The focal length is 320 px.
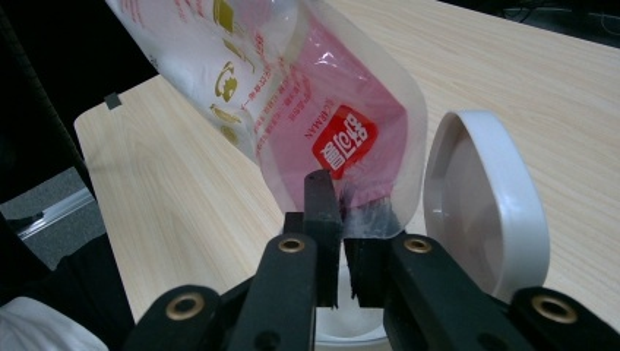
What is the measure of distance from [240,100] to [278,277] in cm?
11.1

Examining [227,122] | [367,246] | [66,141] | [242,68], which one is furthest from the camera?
[66,141]

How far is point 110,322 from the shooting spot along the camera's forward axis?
36.1 cm

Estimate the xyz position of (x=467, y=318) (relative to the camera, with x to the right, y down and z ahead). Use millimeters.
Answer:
(26, 23, 52)

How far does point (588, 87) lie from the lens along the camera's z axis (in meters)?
0.35

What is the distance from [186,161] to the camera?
0.39m

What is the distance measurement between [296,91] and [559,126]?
0.33 meters

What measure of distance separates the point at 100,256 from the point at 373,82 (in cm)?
45.6

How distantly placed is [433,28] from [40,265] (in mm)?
707

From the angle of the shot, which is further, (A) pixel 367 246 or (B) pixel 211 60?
(B) pixel 211 60

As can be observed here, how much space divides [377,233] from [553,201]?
272 millimetres

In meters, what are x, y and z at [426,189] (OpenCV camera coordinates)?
(0.060, 0.007, 0.162)

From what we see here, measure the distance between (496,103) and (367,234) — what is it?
354 millimetres

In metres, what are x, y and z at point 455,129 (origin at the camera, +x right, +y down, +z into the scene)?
(0.060, -0.019, 0.131)

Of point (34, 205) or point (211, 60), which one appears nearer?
point (211, 60)

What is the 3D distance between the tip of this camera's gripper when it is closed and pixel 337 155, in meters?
0.01

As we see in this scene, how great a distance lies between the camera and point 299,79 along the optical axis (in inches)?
4.54

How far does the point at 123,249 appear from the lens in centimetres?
32.3

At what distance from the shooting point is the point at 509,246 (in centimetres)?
8.6

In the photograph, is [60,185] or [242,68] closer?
[242,68]

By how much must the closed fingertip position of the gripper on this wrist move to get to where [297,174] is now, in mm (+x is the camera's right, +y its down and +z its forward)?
(-14, -7, 27)

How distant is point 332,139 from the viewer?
0.379 feet

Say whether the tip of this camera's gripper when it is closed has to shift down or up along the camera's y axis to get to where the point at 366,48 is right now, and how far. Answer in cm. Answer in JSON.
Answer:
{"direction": "up", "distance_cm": 4.3}

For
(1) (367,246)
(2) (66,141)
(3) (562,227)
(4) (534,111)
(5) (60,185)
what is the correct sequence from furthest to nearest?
(5) (60,185)
(2) (66,141)
(4) (534,111)
(3) (562,227)
(1) (367,246)

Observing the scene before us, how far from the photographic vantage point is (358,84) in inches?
3.75

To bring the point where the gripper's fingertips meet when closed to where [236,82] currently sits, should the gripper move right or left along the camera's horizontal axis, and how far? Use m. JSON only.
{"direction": "left", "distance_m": 0.043}

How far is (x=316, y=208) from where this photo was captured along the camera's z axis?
87mm
